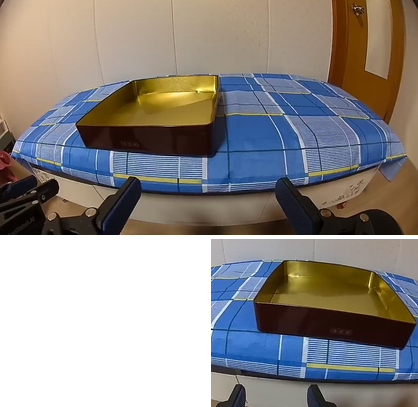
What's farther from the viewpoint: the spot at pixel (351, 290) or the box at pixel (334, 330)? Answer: spot at pixel (351, 290)
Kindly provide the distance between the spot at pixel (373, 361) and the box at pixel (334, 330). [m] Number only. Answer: 0.084
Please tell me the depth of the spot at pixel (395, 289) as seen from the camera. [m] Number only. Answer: 0.480
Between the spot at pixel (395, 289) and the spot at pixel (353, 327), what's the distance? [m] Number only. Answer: 0.353
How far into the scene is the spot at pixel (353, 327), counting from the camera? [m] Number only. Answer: 0.228
